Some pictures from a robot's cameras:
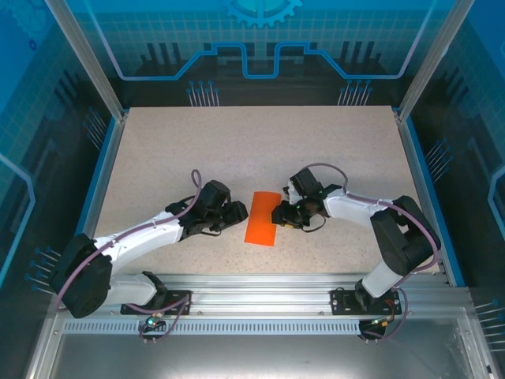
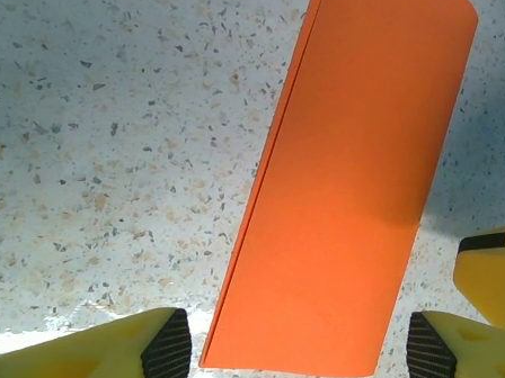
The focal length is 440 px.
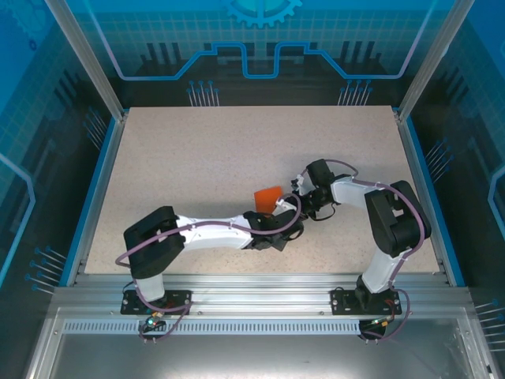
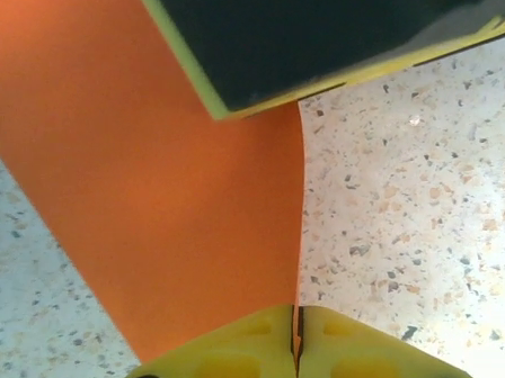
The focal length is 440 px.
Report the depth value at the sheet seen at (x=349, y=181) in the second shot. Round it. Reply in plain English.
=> Depth: 8 inches.
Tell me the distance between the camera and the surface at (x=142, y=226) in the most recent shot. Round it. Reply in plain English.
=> Approximately 6 inches.
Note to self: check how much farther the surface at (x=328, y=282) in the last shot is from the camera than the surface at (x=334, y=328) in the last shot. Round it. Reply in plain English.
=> Around 2 inches, I think.
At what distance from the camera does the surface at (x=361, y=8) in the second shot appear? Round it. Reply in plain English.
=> Roughly 7 inches from the viewpoint.
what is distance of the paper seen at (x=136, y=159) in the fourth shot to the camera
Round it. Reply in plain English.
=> Roughly 6 inches from the viewpoint.
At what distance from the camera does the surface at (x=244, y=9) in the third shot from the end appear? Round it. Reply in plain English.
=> Its depth is about 6 inches.
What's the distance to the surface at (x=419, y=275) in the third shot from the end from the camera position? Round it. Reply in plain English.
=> It's roughly 9 inches from the lens.
